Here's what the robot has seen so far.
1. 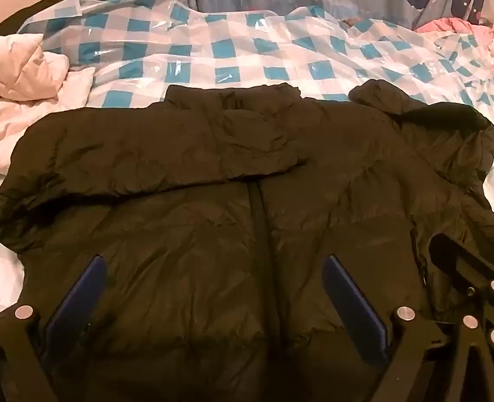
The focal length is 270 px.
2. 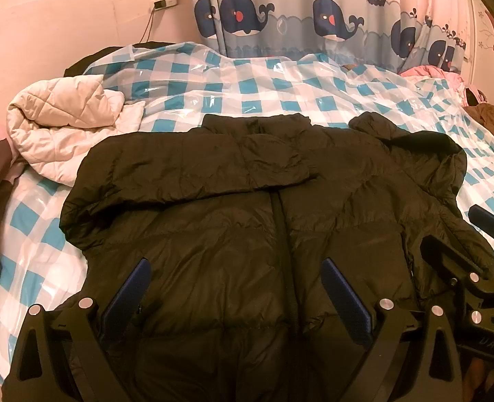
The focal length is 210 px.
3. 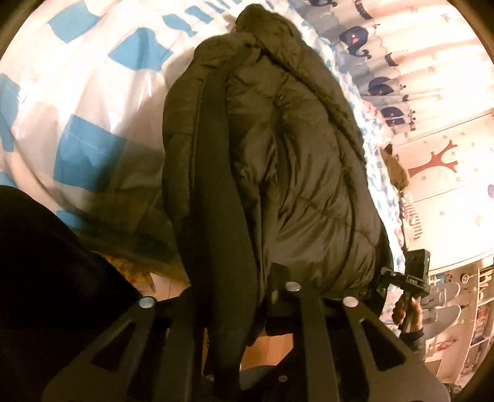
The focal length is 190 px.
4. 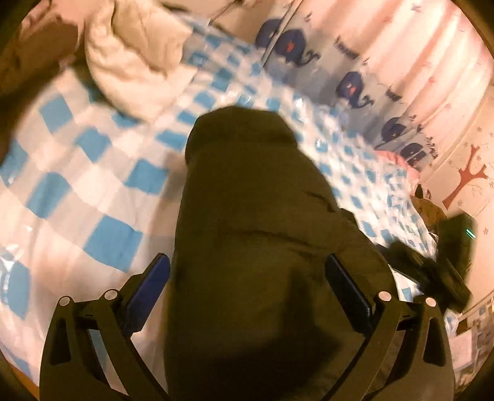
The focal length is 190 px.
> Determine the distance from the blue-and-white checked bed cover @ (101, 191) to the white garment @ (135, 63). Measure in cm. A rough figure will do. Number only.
26
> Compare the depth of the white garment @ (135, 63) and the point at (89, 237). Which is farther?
white garment @ (135, 63)
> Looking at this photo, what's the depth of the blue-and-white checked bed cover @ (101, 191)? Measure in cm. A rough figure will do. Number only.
18
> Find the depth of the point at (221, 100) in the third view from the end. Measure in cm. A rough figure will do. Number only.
58
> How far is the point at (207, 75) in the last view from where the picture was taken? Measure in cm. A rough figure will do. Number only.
49
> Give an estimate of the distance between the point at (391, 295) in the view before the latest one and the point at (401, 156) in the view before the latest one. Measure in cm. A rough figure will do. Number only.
126
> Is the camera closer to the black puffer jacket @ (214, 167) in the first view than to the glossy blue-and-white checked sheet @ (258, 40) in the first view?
yep
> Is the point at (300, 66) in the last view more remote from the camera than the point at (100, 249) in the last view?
yep
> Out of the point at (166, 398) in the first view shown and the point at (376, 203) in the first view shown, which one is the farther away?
point at (376, 203) in the first view shown
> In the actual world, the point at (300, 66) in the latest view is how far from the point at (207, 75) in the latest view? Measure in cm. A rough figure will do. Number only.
61
